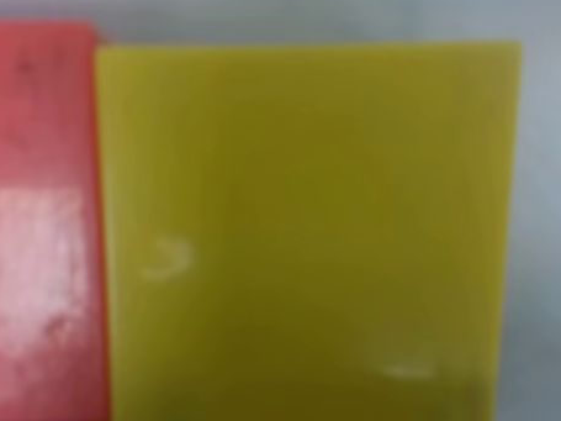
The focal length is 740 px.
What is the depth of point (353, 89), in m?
0.075
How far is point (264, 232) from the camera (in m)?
0.077
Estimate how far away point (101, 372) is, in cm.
8.5
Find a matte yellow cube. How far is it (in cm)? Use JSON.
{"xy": [306, 199], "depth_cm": 7.7}
